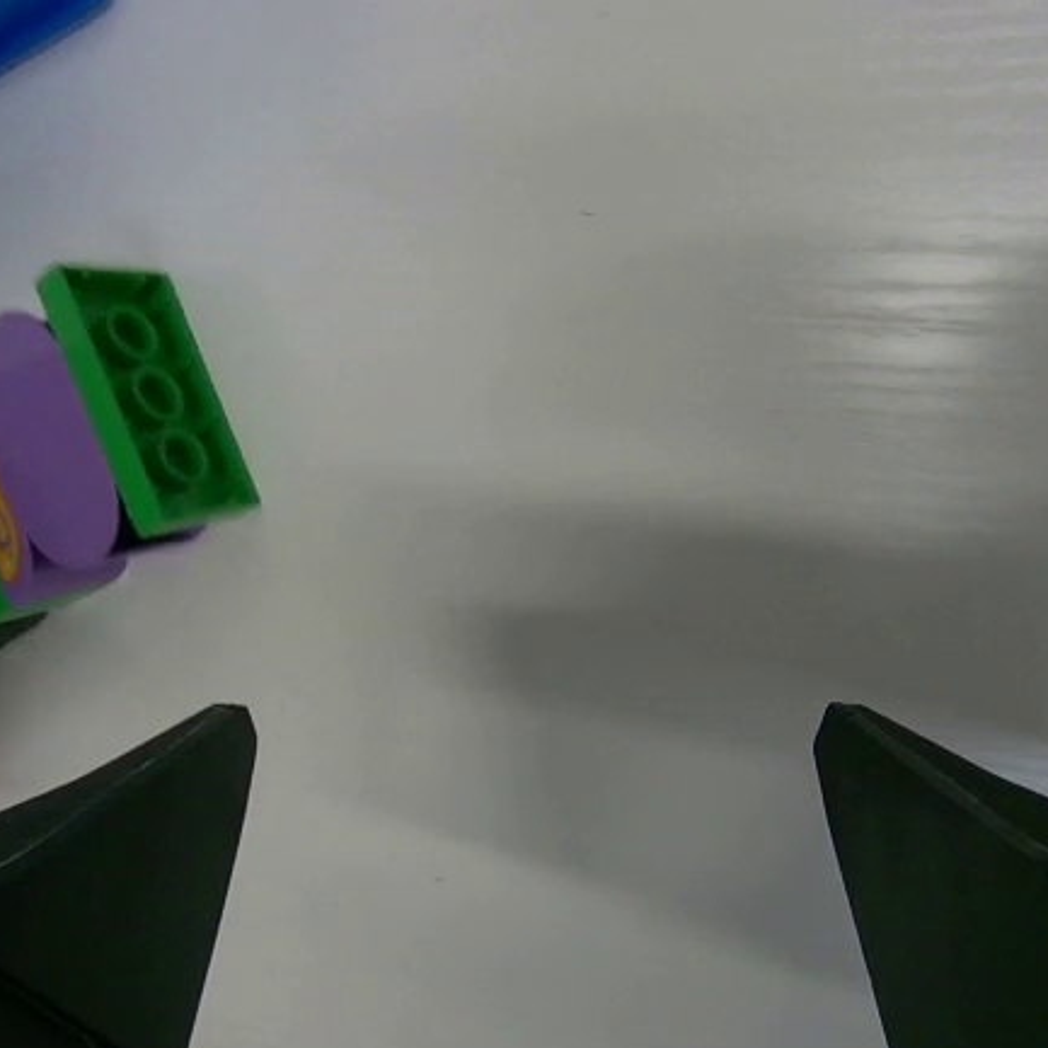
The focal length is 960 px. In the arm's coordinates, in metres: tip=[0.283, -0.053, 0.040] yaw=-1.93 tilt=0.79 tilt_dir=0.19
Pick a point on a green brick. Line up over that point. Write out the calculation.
Green brick: pixel (122, 325)
Going straight down, the gripper lands at: (661, 647)
Gap right in the picture ≈ -0.127 m
Gap up in the picture ≈ 0.068 m
Picture right, in the arm's axes = (cos(yaw), sin(yaw)) = (cos(-1.93), sin(-1.93)) = (-0.352, -0.936)
Picture up, in the arm's axes = (-sin(yaw), cos(yaw)) = (0.936, -0.352)
Move = gap right × picture right + gap up × picture up = -0.127 × (-0.352, -0.936) + 0.068 × (0.936, -0.352) = (0.108, 0.095) m
New position = tip + move = (0.283, -0.053) + (0.108, 0.095) = (0.391, 0.042) m
Distance to move = √(0.108² + 0.095²) = 0.144 m
Already lined up (within 0.02 m)? 0.144 ≥ 0.02, so no
